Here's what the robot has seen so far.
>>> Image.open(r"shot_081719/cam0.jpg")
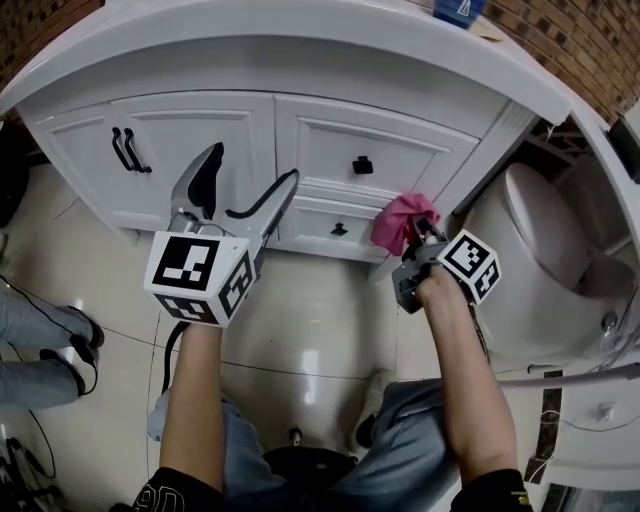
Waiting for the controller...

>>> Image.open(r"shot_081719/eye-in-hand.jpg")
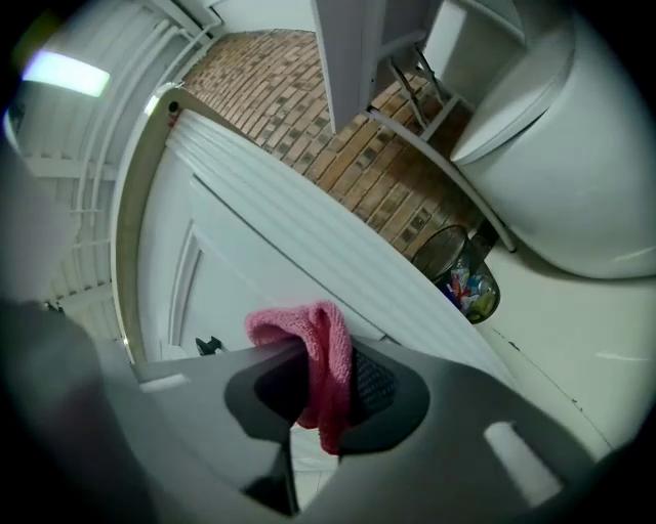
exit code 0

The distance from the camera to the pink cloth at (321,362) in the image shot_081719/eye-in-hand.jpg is 0.085 metres.
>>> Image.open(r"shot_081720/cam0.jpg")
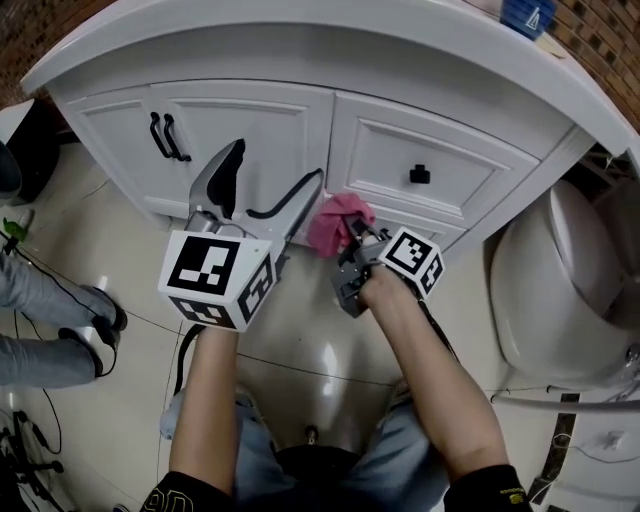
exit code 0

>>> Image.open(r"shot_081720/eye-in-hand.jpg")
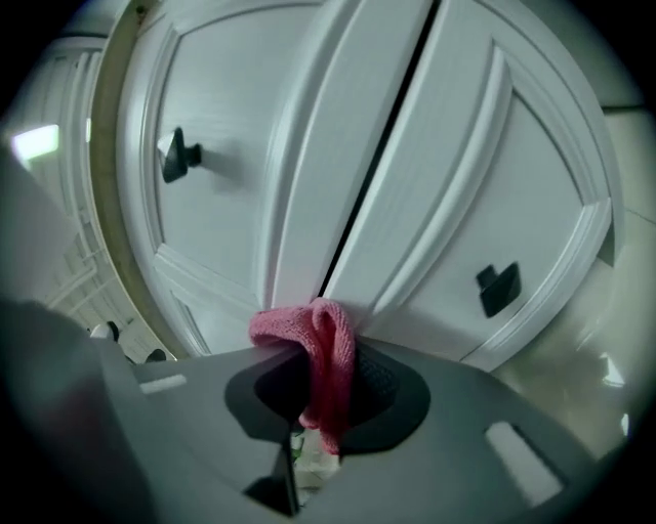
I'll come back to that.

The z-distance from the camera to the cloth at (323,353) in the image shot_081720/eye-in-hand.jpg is 0.089 metres.
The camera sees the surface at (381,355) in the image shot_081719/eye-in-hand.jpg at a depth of 0.072 metres.
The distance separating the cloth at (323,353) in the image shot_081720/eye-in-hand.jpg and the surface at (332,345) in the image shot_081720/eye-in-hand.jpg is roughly 0.008 metres.
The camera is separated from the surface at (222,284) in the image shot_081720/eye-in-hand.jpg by 0.121 metres.
